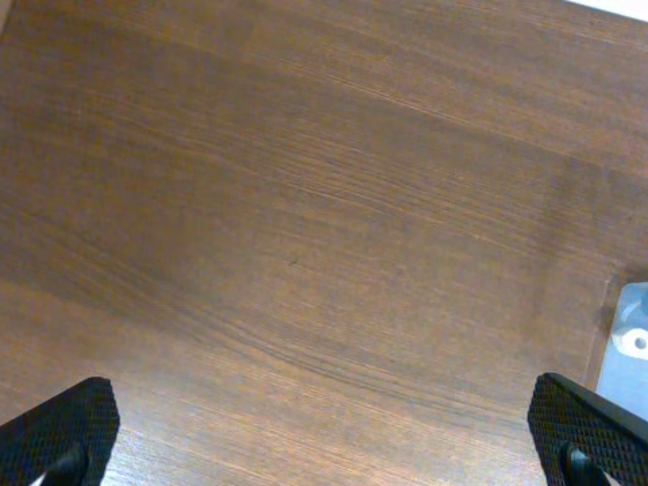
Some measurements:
Query: Distance from point x=594, y=215 to point x=178, y=365 in inches?
Result: 16.5 inches
Query: How far would I have to move to get from point x=388, y=269 to point x=370, y=398 in a straight line in inches?
Result: 4.8 inches
Query: For this image, determine the depth of point x=388, y=269. I need it in inches.
Result: 16.3 inches
Query: How far away does point x=2, y=238 sit from the point where this was shot in inches?
Result: 17.2 inches
Query: Give me the depth of point x=569, y=320. I need it in inches.
Result: 15.8 inches
Query: Estimate depth: point x=370, y=398. I need it in inches.
Result: 16.0 inches
